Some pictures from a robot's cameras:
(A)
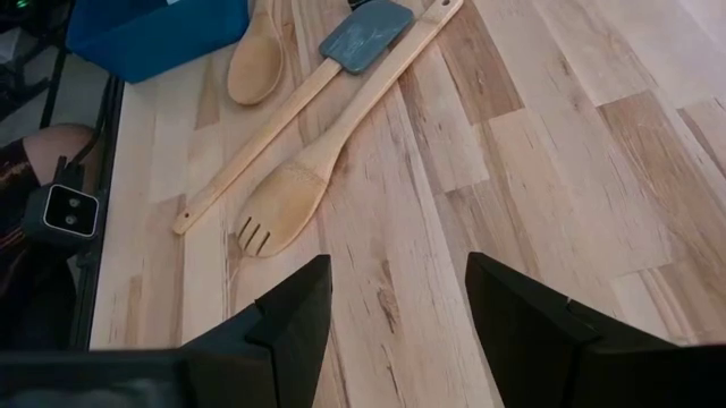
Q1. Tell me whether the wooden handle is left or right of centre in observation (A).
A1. left

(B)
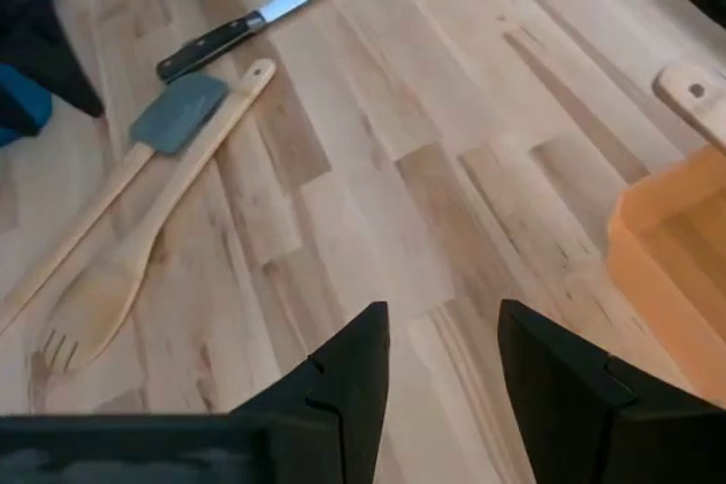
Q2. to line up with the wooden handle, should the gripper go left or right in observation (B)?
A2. right

